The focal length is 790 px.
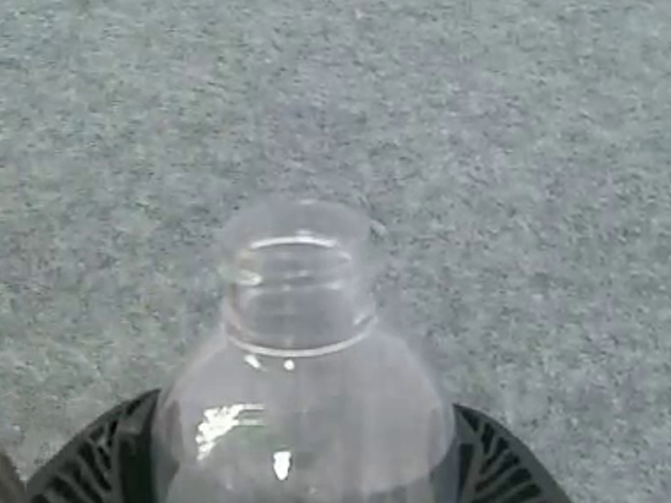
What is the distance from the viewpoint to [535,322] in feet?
1.108

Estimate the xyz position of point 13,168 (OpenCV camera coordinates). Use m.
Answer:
(-0.138, -0.036, 0.339)

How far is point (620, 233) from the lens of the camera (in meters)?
0.380

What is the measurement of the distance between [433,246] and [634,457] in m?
0.117

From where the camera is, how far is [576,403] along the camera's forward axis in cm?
31.5

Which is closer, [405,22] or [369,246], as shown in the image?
[369,246]

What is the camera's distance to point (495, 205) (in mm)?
377

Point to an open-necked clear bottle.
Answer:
(297, 415)

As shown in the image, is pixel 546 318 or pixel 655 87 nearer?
pixel 546 318

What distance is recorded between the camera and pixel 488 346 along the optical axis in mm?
325

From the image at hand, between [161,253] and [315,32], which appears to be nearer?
[161,253]

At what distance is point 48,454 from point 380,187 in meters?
0.186

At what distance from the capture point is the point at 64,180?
34.0 cm

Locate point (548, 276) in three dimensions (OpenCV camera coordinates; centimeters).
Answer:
(9.4, 1.1, 35.5)

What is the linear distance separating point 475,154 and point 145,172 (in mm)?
161

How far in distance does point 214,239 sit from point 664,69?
297 mm

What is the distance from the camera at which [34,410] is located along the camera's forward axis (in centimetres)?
27.3

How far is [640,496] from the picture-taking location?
0.968 feet
